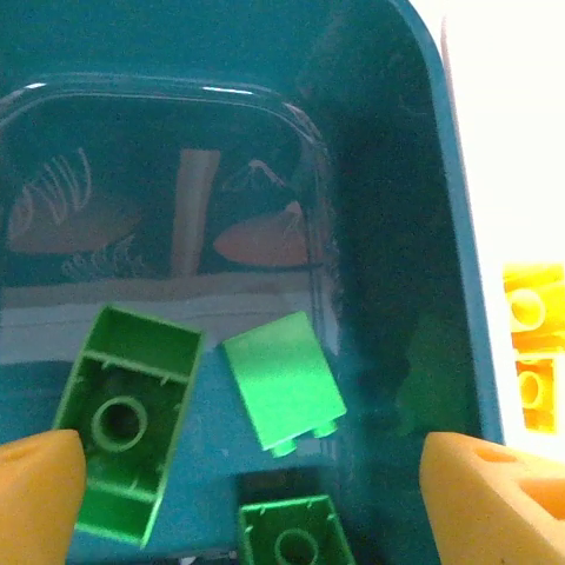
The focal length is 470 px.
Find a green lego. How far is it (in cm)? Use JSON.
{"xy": [299, 530], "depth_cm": 14.8}
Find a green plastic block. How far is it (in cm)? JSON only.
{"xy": [128, 387], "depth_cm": 12.6}
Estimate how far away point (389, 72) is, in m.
0.15
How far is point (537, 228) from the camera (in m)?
0.21
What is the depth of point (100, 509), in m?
0.13
